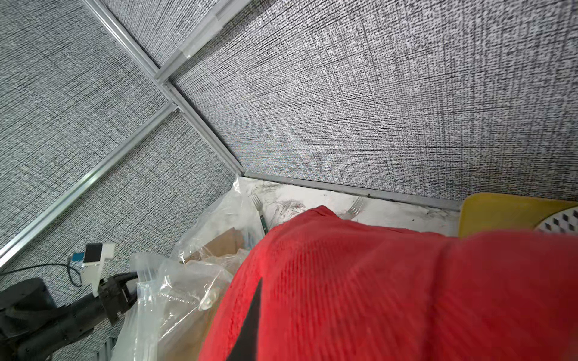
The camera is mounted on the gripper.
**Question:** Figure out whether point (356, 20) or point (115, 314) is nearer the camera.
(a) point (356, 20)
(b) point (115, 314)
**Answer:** (a) point (356, 20)

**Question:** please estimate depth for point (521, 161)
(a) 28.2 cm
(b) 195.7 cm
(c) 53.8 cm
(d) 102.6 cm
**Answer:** (a) 28.2 cm

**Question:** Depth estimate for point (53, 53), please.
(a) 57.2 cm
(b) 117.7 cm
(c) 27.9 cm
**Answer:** (a) 57.2 cm

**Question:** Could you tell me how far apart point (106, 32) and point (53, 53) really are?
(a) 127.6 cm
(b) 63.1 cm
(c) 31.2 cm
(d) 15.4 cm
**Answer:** (d) 15.4 cm

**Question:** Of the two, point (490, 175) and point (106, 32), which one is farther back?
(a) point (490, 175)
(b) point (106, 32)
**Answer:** (b) point (106, 32)

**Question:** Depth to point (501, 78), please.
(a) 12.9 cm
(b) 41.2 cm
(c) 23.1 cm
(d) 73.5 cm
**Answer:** (c) 23.1 cm

